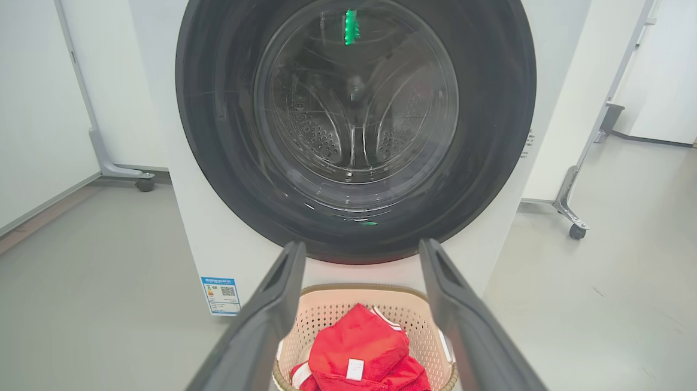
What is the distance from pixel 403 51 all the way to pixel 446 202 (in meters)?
0.237

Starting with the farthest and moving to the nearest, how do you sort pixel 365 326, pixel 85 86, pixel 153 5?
pixel 85 86 → pixel 365 326 → pixel 153 5

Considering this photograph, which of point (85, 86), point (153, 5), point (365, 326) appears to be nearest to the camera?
point (153, 5)

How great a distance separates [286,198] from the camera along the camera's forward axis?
0.503m

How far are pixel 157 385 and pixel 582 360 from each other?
986mm

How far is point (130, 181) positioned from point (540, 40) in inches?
51.54

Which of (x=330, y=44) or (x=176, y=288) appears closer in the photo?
(x=330, y=44)

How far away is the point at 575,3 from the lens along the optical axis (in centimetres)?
37.5

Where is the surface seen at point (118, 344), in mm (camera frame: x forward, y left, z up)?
(513, 425, -275)

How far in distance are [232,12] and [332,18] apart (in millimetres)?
131

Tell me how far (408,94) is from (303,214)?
25.9 cm

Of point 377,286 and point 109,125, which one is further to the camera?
point 109,125

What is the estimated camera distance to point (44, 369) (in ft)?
1.466

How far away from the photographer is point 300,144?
51.9 centimetres

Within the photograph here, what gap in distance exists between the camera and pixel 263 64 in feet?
1.433

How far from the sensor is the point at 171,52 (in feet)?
1.379

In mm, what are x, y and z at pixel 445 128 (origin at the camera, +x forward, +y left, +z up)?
(449, -149, 102)

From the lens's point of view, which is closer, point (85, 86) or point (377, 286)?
point (377, 286)

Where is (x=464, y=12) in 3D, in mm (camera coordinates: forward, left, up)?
(363, -143, 225)

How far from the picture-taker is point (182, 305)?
622mm

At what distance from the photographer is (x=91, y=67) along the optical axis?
1.054 meters

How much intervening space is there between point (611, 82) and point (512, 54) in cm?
93.5

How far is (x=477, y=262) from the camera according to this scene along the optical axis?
0.564m
